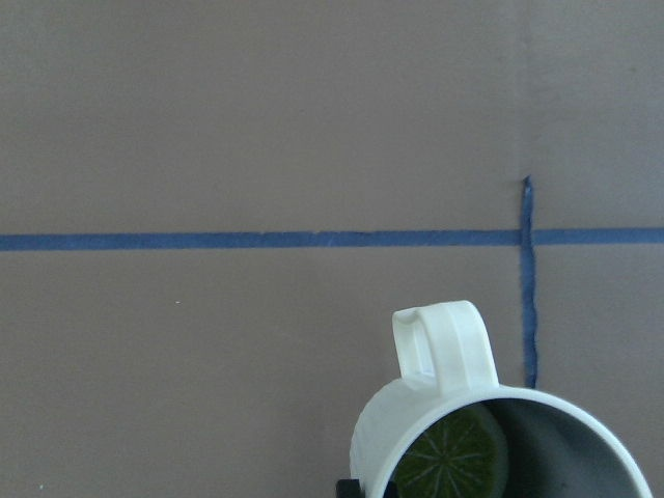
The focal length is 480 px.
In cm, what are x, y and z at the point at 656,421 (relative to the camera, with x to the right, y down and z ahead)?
(20.2, 10.6, 30.0)

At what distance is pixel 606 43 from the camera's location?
0.32 meters

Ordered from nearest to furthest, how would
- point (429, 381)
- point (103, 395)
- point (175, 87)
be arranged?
point (429, 381) → point (103, 395) → point (175, 87)

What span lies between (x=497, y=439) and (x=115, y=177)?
26.1cm

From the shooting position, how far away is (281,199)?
0.996ft

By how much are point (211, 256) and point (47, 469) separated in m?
0.16

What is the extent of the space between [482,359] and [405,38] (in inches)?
9.06

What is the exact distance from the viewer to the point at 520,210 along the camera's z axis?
309 mm

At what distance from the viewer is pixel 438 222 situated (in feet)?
1.00

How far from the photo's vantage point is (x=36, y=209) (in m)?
0.30

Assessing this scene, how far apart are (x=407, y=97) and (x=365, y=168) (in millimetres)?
55

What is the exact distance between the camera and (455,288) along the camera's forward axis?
0.993 feet

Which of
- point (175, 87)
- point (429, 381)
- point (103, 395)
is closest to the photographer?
point (429, 381)

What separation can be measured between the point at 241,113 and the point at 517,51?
18.7cm

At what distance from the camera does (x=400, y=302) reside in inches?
11.83

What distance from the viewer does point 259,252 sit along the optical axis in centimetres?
30.0

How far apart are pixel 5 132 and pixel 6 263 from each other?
82mm

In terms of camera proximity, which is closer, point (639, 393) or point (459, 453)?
point (459, 453)

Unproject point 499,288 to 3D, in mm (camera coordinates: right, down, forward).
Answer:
(105, 23, 304)

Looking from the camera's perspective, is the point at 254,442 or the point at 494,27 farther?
the point at 494,27

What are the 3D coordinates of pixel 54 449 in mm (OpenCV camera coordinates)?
(-164, 117, 283)

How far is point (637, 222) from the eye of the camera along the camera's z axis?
0.31m

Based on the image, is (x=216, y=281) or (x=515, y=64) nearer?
(x=216, y=281)
